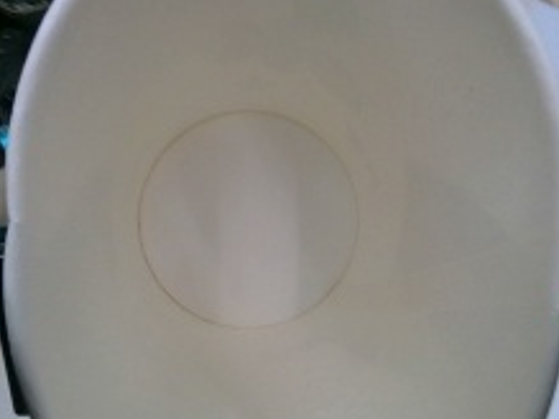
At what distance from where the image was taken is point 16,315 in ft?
0.22

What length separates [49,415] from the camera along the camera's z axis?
6.5 centimetres

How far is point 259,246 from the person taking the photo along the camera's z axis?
0.338 ft

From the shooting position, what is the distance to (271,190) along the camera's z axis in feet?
0.33

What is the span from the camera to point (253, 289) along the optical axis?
10.5 centimetres

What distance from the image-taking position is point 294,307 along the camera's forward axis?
105 millimetres
